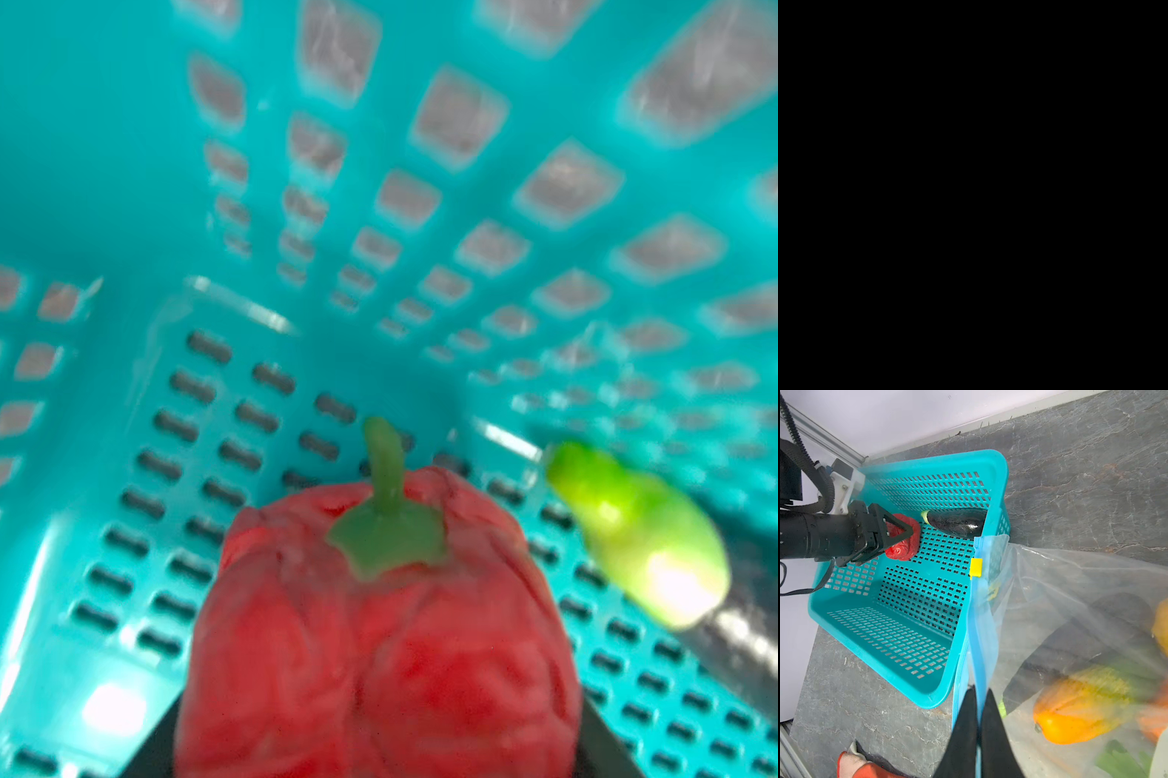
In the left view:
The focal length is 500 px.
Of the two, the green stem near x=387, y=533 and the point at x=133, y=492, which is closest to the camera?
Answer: The nearer one is the green stem near x=387, y=533.
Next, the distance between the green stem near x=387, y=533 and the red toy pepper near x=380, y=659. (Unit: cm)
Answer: My estimate is 1.7 cm.
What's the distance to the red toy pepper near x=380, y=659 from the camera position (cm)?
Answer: 6.6 cm from the camera.
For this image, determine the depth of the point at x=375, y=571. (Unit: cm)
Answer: It's 7.3 cm away.
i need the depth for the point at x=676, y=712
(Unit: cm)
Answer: Its depth is about 13.6 cm.
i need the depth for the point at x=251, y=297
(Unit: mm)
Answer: Estimated at 104 mm.
